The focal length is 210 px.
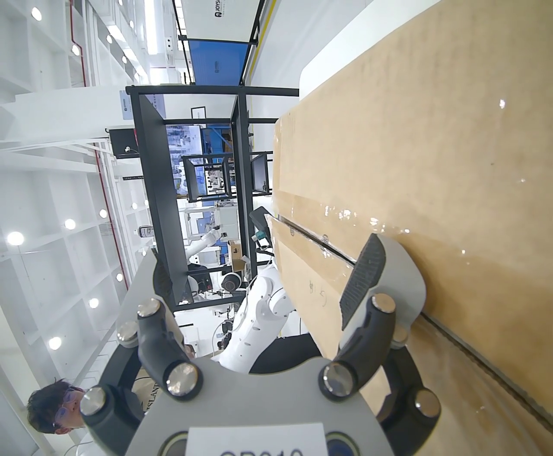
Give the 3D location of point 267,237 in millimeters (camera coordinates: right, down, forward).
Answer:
(0, 15, 377)

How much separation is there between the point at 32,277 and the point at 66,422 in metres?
3.325

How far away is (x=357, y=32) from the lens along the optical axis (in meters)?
0.318

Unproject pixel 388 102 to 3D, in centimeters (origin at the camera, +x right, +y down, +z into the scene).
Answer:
(6.1, -6.3, 9.9)

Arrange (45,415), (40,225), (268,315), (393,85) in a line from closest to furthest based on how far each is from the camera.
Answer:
(393,85)
(268,315)
(45,415)
(40,225)

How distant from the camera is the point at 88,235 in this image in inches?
159.37

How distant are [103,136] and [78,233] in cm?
198.8

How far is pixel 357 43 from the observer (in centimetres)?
32.4

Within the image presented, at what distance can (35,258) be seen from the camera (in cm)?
287.8

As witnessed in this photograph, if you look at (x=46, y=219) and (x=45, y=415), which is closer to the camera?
(x=45, y=415)

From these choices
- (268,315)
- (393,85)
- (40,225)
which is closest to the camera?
(393,85)

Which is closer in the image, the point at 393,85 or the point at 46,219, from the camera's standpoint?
the point at 393,85

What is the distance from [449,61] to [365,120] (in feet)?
0.151

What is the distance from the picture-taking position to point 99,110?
2.784 m

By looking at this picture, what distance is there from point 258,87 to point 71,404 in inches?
50.09

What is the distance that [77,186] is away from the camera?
3.828 metres

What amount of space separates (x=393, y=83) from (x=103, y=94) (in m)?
3.931

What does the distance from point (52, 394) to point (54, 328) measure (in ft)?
11.525

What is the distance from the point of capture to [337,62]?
38.5cm

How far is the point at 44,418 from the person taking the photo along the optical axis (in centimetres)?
64.4

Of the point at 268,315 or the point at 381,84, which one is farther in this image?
the point at 268,315

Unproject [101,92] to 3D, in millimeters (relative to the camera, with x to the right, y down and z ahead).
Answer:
(-2248, -1895, 2726)

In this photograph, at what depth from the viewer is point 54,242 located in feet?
10.593
